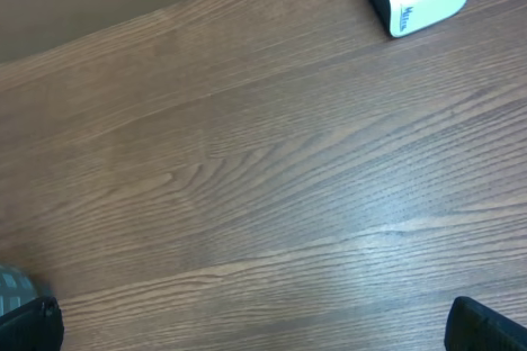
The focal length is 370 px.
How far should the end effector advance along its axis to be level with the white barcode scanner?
Approx. 36.7cm

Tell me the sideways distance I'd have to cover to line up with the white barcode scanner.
Right by 17.6cm

